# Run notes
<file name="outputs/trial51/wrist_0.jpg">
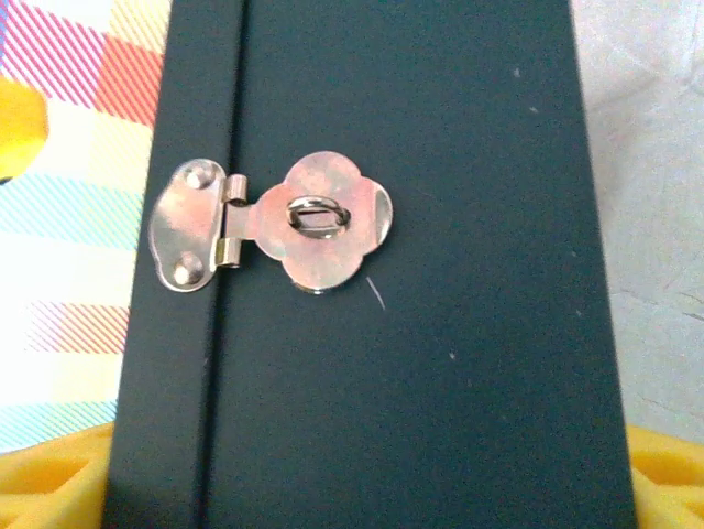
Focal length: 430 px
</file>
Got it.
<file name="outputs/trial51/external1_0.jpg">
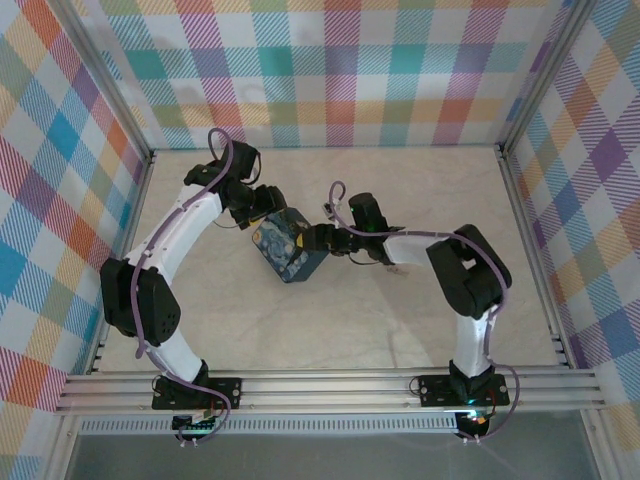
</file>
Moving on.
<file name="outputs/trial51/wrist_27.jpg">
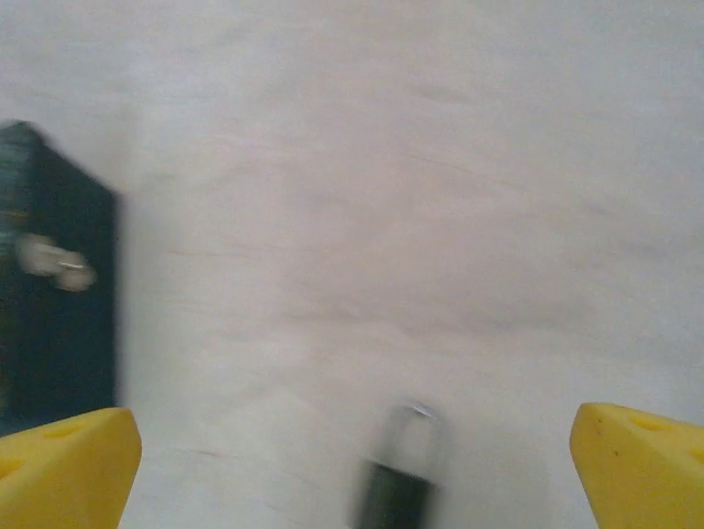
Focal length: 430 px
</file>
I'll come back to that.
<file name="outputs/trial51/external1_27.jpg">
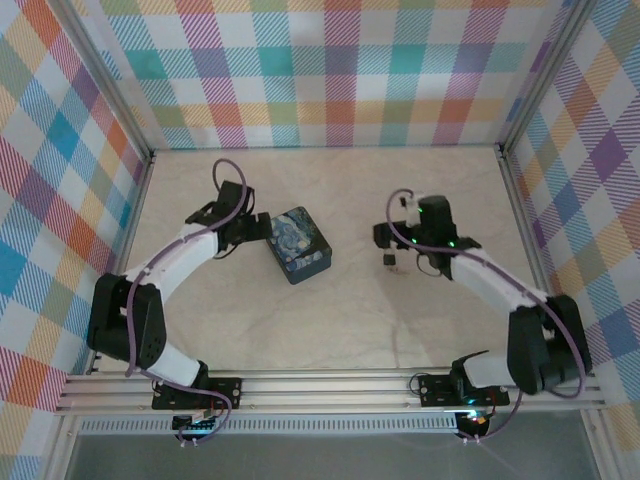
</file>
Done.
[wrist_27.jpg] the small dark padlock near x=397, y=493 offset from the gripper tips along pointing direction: 6 cm
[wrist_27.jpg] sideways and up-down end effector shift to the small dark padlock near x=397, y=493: 2 cm to the right / 10 cm down
